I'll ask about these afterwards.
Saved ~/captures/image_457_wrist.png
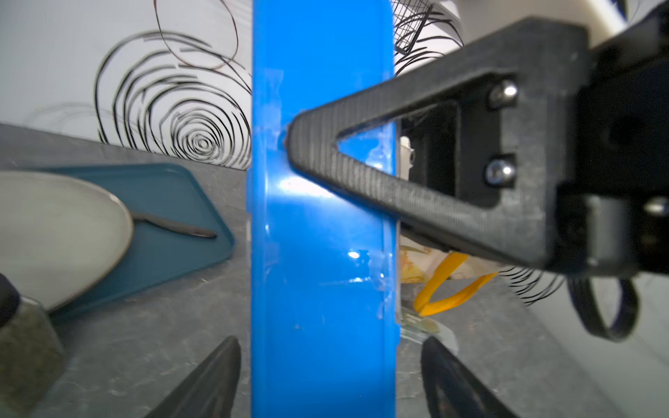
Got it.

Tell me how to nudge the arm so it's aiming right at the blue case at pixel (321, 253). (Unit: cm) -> left 0.4 cm / up 4.3 cm
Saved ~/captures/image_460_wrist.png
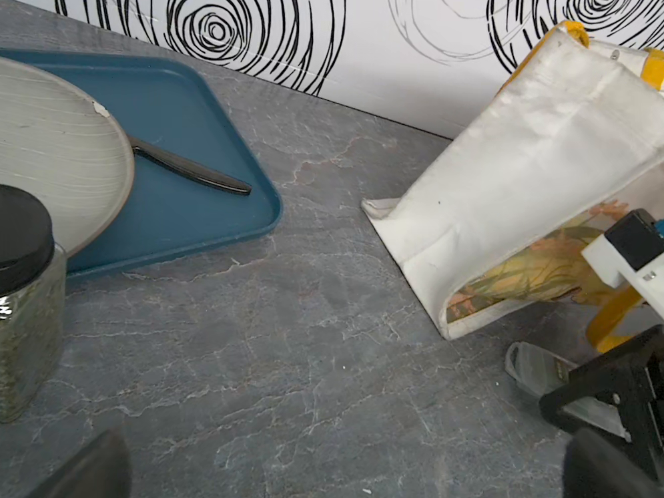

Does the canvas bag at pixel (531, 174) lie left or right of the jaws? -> right
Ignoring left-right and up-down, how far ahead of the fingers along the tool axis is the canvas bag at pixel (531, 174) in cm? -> 23.9 cm
